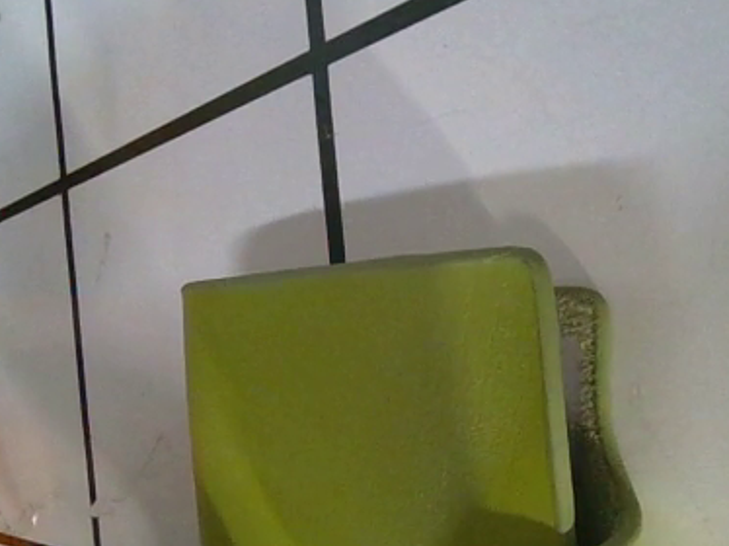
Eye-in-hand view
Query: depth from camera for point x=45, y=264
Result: roughly 0.213 m
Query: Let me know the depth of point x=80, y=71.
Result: roughly 0.196 m
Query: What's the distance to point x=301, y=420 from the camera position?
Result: roughly 0.109 m
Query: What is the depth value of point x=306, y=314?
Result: roughly 0.110 m
